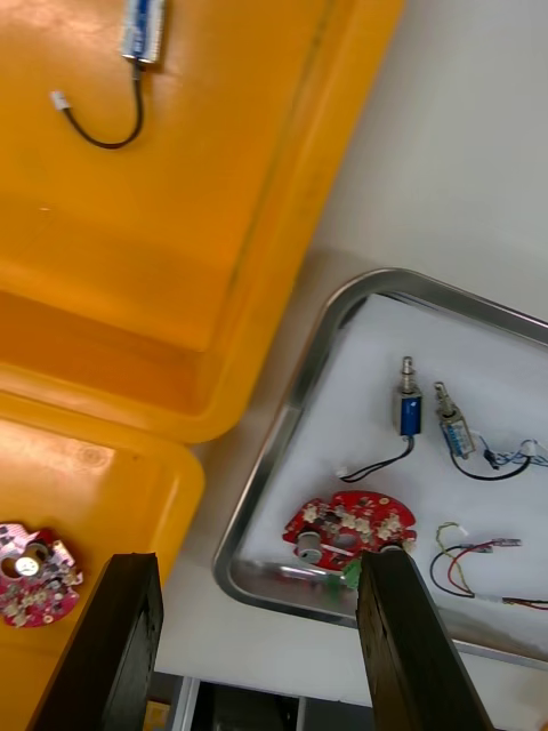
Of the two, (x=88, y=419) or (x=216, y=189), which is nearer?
(x=88, y=419)

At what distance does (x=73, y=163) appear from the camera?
22.8 centimetres

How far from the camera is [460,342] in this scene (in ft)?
0.90

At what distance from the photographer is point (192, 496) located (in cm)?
23.5

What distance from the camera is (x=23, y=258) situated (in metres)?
0.25

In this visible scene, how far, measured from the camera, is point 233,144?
8.95 inches

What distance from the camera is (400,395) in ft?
0.91

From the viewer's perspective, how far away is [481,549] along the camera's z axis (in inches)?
13.49

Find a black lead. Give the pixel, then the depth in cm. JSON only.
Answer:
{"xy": [139, 29], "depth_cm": 19.6}

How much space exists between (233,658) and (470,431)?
28.8 centimetres

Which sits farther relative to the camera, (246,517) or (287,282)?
(246,517)

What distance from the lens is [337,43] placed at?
16.5 cm

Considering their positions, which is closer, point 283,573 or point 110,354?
point 110,354

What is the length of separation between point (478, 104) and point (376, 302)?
11.3cm

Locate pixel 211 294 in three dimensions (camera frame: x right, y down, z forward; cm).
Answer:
(-3.0, -3.5, 25.8)

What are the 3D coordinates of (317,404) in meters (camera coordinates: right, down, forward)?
(0.035, 0.032, 0.289)

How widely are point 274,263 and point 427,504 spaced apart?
232mm

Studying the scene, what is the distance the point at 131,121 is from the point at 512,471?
0.33 metres
